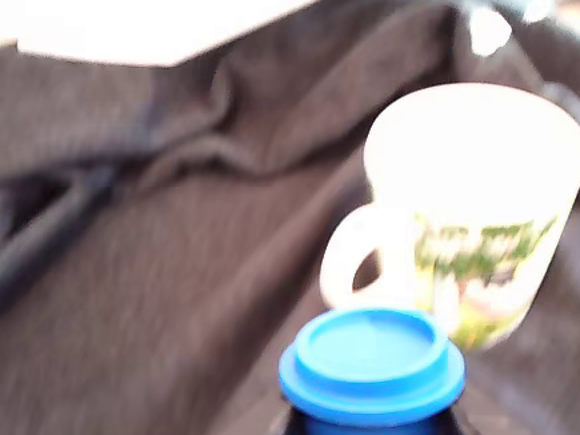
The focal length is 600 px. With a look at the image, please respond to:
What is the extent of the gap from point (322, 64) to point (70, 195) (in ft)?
0.555

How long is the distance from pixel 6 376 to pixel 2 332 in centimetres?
2.7

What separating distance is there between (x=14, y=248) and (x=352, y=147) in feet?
0.629

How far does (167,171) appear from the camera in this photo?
0.374 metres

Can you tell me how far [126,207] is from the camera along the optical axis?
14.16 inches

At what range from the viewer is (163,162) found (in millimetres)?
376

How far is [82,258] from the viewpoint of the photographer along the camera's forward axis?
33.3 centimetres

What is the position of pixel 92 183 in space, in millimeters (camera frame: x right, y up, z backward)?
(-111, 19, -358)

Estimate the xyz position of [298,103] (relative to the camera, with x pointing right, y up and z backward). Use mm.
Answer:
(5, 72, -384)

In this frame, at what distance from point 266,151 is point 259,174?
0.016m

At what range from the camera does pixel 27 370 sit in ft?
0.924

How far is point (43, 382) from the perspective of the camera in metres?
0.276

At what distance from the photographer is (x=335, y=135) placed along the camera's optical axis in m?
0.361

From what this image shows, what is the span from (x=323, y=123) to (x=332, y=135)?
1.0 centimetres

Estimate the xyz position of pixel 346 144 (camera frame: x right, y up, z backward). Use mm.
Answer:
(34, 44, -364)

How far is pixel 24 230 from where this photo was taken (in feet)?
1.109

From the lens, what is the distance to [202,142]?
0.382 meters

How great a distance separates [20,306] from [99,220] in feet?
0.212
